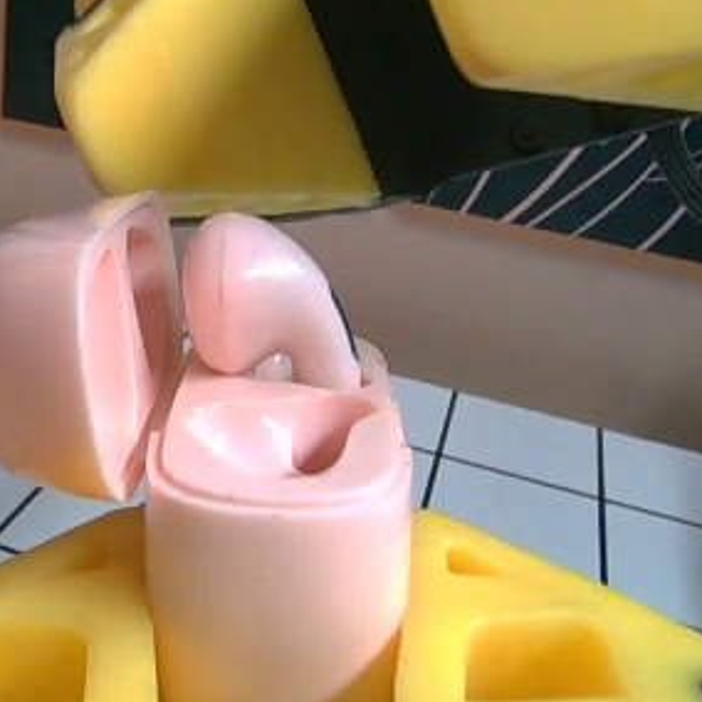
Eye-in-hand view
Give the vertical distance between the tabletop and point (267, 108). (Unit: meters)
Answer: 0.295 meters
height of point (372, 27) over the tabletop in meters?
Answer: 0.306 meters
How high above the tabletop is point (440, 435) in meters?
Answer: 0.000 meters
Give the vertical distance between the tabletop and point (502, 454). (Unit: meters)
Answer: 0.000 meters
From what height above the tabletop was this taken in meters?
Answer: 0.329 meters
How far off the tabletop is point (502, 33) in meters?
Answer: 0.318 meters
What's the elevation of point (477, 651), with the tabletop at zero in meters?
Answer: 0.279 meters
